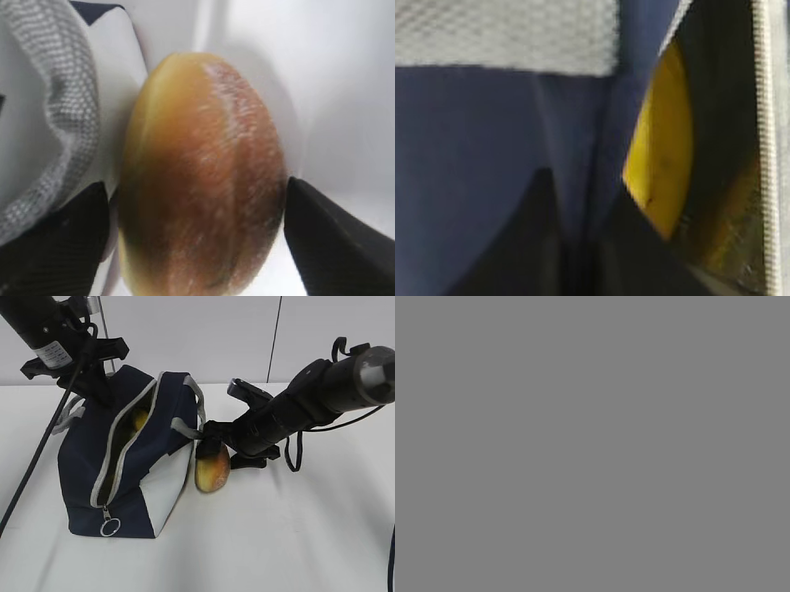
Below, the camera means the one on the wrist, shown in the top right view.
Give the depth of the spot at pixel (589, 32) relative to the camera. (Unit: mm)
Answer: 99 millimetres
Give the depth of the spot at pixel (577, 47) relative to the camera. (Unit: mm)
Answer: 100 millimetres
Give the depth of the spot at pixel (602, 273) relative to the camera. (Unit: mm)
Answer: 88 millimetres
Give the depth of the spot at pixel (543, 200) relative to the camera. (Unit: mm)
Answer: 104 millimetres
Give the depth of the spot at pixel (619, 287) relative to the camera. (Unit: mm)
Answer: 82 millimetres
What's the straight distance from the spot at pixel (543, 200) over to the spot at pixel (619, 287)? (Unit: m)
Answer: 0.026 metres
